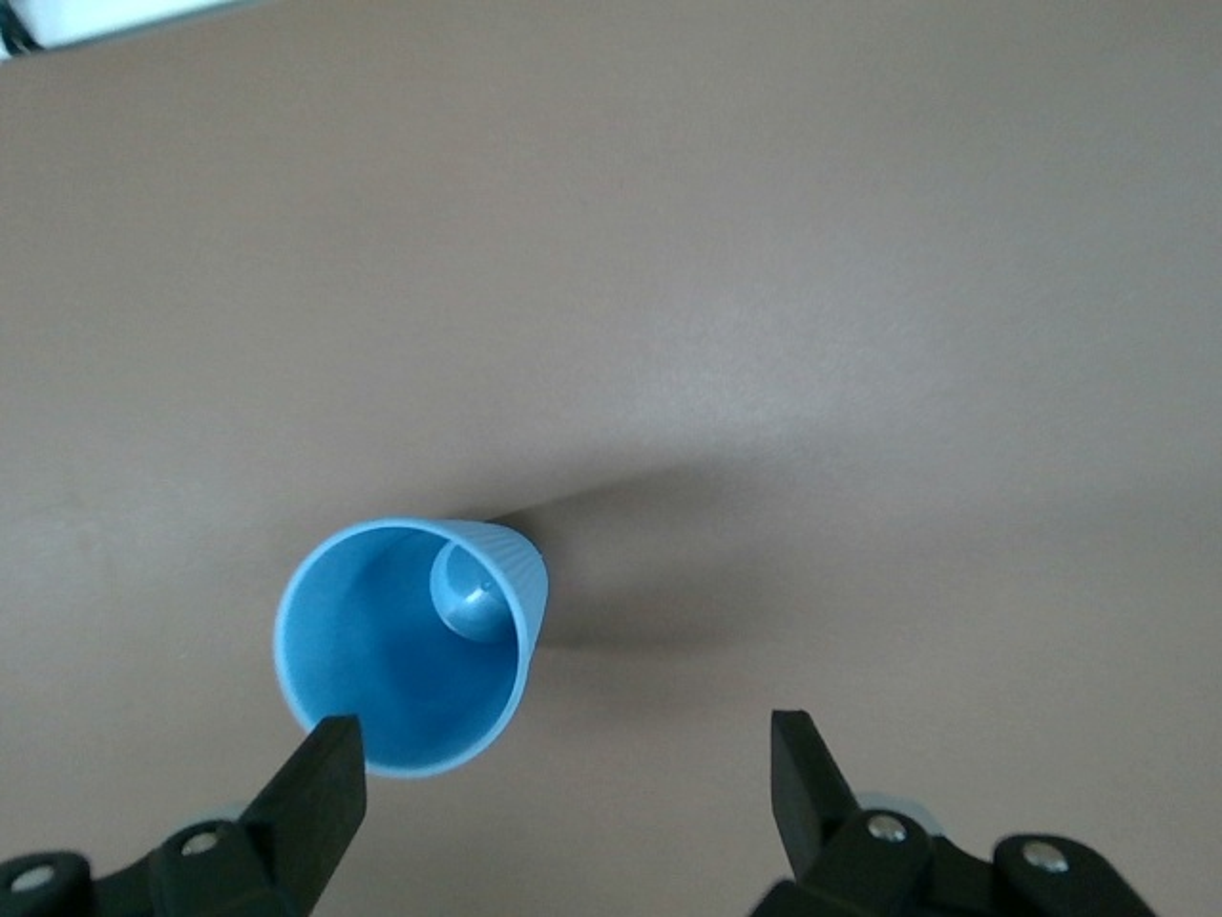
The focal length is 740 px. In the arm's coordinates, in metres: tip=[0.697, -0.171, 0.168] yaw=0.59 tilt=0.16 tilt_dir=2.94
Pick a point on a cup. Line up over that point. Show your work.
Cup: at (409, 619)
Where the gripper would land: (631, 590)
Gap right in the image ≈ -0.095 m
Gap up in the image ≈ -0.010 m
Image right, in the arm's axes = (cos(yaw), sin(yaw)) = (cos(0.59), sin(0.59)) = (0.831, 0.556)
Image up, in the arm's axes = (-sin(yaw), cos(yaw)) = (-0.556, 0.831)
Move = gap right × image right + gap up × image up = -0.095 × (0.831, 0.556) + (-0.010) × (-0.556, 0.831) = (-0.073, -0.061) m
New position = tip + move = (0.697, -0.171) + (-0.073, -0.061) = (0.624, -0.232) m
Distance to move = √((-0.073)² + (-0.061)²) = 0.095 m
Lined up before the move (within 0.02 m)? 0.095 ≥ 0.02, so no
